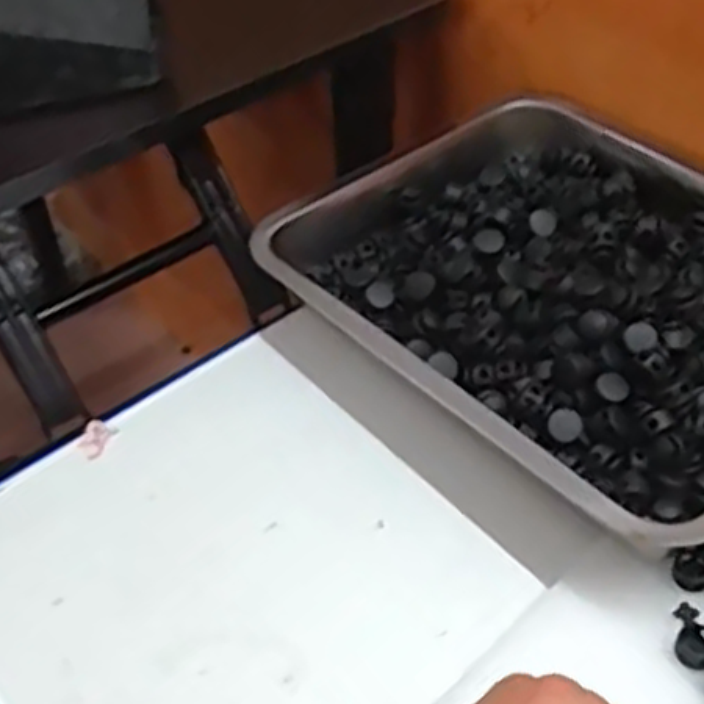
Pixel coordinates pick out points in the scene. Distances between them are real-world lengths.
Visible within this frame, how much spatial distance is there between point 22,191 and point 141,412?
13.3 centimetres

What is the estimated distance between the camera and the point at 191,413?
1.902ft

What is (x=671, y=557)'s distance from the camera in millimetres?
472

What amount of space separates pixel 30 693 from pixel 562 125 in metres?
0.461

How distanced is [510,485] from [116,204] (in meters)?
1.341

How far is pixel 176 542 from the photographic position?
519 millimetres

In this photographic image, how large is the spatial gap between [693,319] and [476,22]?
0.308m

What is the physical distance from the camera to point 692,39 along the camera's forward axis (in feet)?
2.011

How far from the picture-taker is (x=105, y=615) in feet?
1.613

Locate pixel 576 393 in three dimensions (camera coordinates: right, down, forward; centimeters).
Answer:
(11.0, 2.0, 52.1)

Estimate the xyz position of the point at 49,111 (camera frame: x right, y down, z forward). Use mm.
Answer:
(-174, -138, 627)

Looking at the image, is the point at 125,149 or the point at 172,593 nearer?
the point at 172,593

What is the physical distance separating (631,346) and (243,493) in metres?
0.205

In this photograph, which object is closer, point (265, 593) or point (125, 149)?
point (265, 593)

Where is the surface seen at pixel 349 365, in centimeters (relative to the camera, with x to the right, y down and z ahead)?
(-0.1, 0.7, 58.3)

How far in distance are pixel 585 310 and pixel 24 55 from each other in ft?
1.084

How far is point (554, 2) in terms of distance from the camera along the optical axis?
696 mm

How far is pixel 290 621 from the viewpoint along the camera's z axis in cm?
48.3

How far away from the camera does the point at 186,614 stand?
0.490 metres

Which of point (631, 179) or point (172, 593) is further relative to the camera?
point (631, 179)

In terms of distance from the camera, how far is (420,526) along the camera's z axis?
20.42 inches
